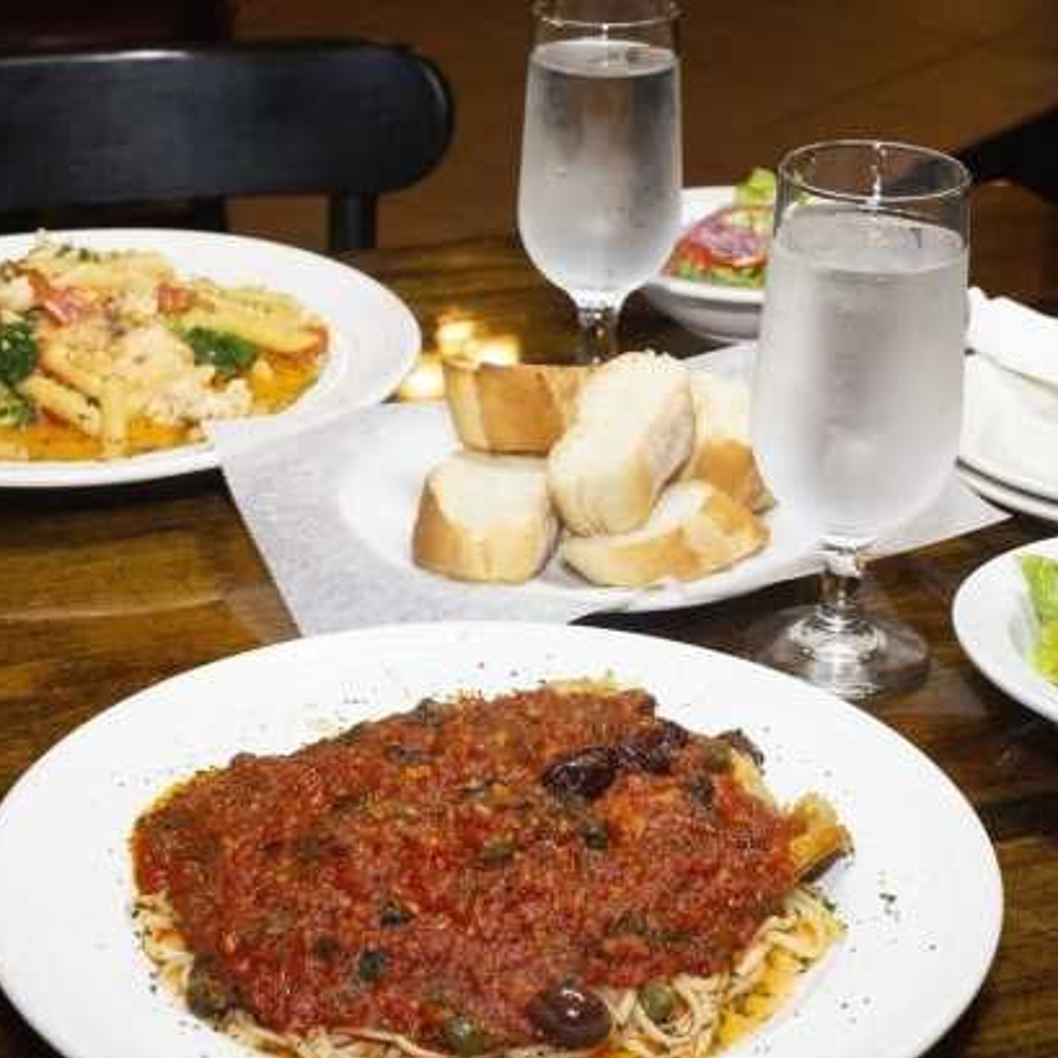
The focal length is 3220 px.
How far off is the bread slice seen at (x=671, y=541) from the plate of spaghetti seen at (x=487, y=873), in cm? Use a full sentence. The distance from the plate of spaghetti seen at (x=487, y=873) to the bread slice seen at (x=671, y=541) is 24.5 cm.
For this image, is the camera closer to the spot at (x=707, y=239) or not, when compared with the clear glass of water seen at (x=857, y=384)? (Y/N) N
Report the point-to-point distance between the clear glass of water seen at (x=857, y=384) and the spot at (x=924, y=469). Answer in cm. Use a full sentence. A string stretched from the clear glass of water seen at (x=857, y=384) to the spot at (x=924, y=469) would measure 3.9 cm.
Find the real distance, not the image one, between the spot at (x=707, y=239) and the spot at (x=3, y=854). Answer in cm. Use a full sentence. As the crow flies, the spot at (x=707, y=239) to the spot at (x=3, y=854) is 65.9 cm.
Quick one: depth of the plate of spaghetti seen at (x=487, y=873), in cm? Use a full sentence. The plate of spaghetti seen at (x=487, y=873) has a depth from the camera of 93.2 cm.
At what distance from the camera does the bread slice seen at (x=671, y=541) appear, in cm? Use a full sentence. Seen from the camera, the bread slice seen at (x=671, y=541) lies at a depth of 114.9 cm.
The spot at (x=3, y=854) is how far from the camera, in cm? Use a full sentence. From where the picture was taken, the spot at (x=3, y=854) is about 94.5 cm away.
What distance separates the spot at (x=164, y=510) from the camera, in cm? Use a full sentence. Measured from the camera, the spot at (x=164, y=510) is 125.2 cm away.
